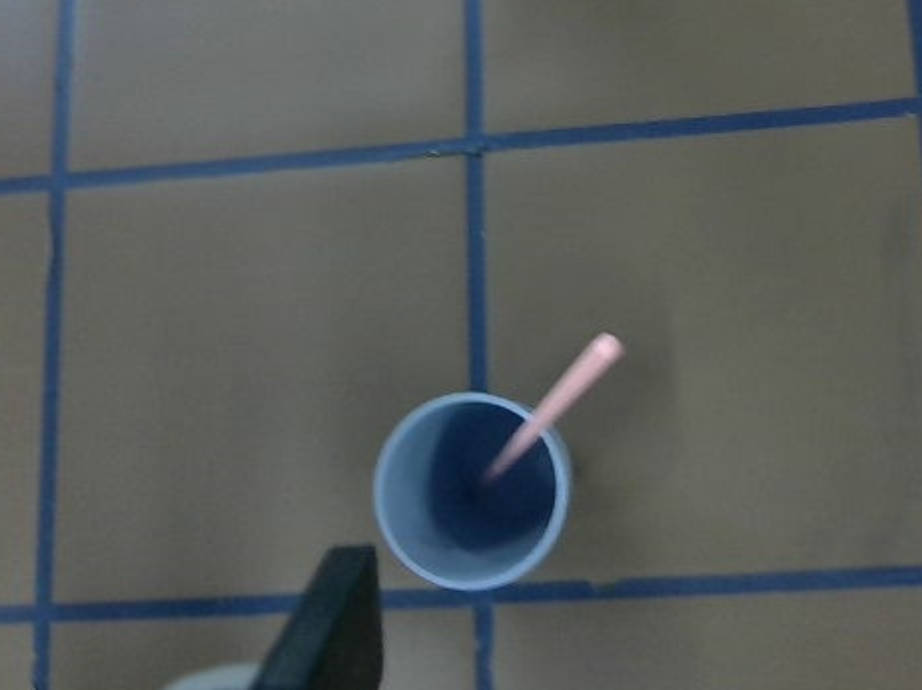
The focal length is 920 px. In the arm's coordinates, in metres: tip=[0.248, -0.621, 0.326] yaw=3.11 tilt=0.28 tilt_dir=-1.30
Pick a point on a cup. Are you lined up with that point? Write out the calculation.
Cup: pixel (465, 535)
Where the gripper would land: (667, 445)
Gap right in the image: about -0.099 m
Gap up in the image: about -0.040 m
Image right, in the arm's axes = (cos(yaw), sin(yaw)) = (cos(3.11), sin(3.11)) = (-1.000, 0.032)
Image up, in the arm's axes = (-sin(yaw), cos(yaw)) = (-0.032, -1.000)
Move = gap right * image right + gap up * image up = -0.099 * (-1.000, 0.032) + (-0.040) * (-0.032, -1.000) = (0.100, 0.037) m
Goal = tip + move = (0.248, -0.621) + (0.100, 0.037) = (0.348, -0.584) m
Distance to move = sqrt(0.100^2 + 0.037^2) = 0.107 m
Lined up (within 0.02 m)? 0.107 >= 0.02, so no
